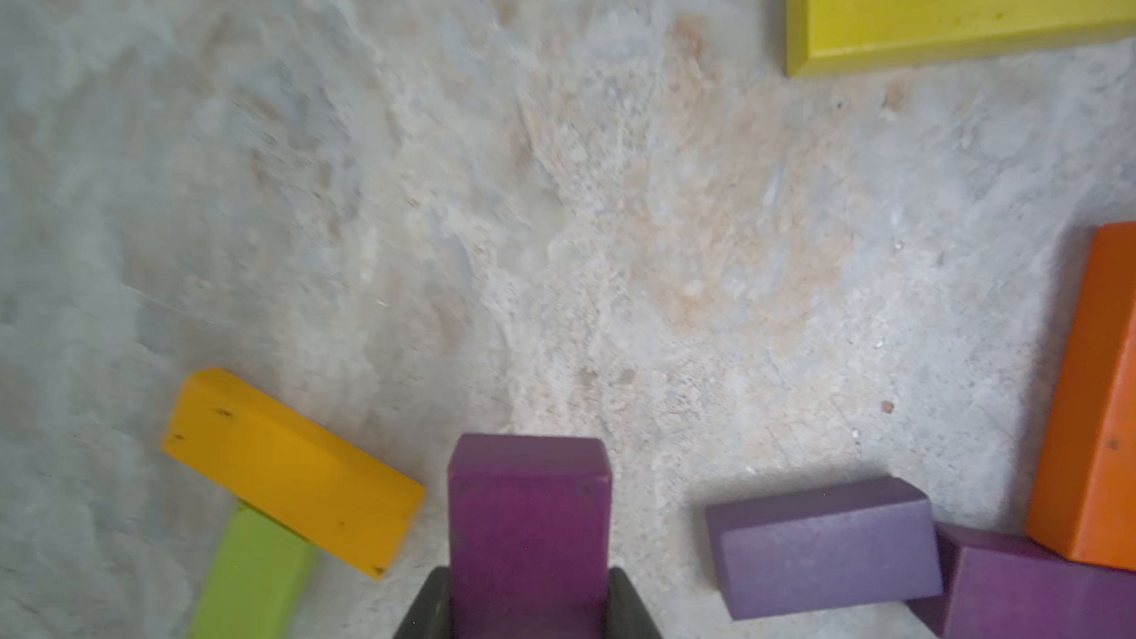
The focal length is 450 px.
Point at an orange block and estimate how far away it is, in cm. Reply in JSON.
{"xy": [347, 502], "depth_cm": 14.7}
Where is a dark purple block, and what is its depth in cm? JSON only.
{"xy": [831, 547], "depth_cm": 13.2}
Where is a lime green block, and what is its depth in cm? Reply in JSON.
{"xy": [263, 564], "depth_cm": 15.3}
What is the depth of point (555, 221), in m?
0.145
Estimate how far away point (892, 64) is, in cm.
12.9
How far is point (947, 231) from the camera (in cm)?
13.4
